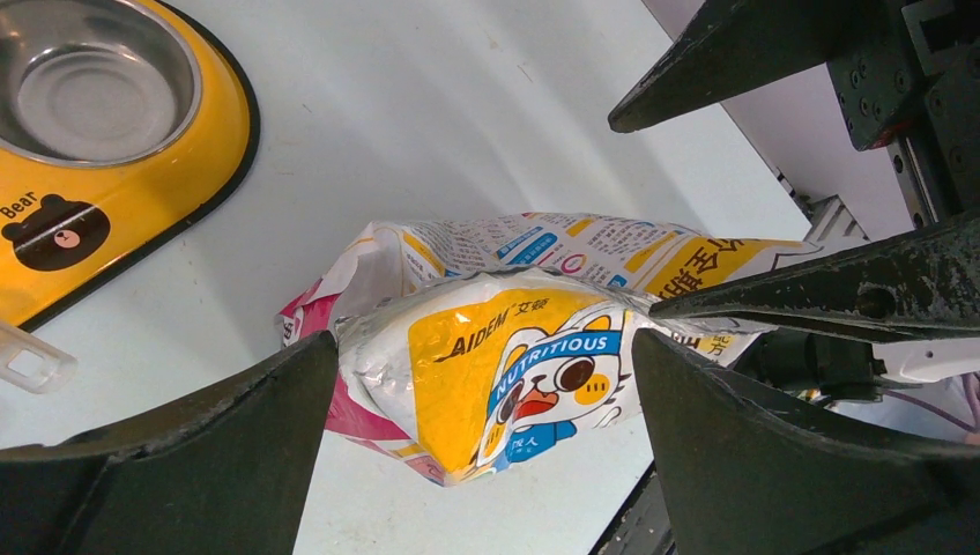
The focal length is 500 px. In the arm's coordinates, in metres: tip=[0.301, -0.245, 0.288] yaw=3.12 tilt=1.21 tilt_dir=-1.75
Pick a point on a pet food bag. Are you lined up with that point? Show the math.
Pet food bag: pixel (481, 312)
Spot straight below the gripper: (442, 356)
Gap right in the picture ≈ 0.013 m
Gap up in the picture ≈ 0.016 m
Picture right, in the arm's axes = (cos(yaw), sin(yaw)) = (cos(3.12), sin(3.12)) = (-1.000, 0.022)
Picture up, in the arm's axes = (-sin(yaw), cos(yaw)) = (-0.022, -1.000)
Move = gap right × picture right + gap up × picture up = 0.013 × (-1.000, 0.022) + 0.016 × (-0.022, -1.000) = (-0.013, -0.016) m
New position = tip + move = (0.301, -0.245) + (-0.013, -0.016) = (0.288, -0.261) m
Length of the move = √((-0.013)² + (-0.016)²) = 0.021 m
Lined up (within 0.02 m)? 0.021 ≥ 0.02, so no
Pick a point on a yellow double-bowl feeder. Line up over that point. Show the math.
Yellow double-bowl feeder: pixel (131, 109)
Spot straight below the gripper: (442, 356)
Gap right in the picture ≈ -0.187 m
Gap up in the picture ≈ 0.209 m
Picture right, in the arm's axes = (cos(yaw), sin(yaw)) = (cos(3.12), sin(3.12)) = (-1.000, 0.022)
Picture up, in the arm's axes = (-sin(yaw), cos(yaw)) = (-0.022, -1.000)
Move = gap right × picture right + gap up × picture up = -0.187 × (-1.000, 0.022) + 0.209 × (-0.022, -1.000) = (0.182, -0.213) m
New position = tip + move = (0.301, -0.245) + (0.182, -0.213) = (0.483, -0.458) m
Length of the move = √(0.182² + (-0.213)²) = 0.280 m
Already lined up (within 0.02 m)? 0.280 ≥ 0.02, so no
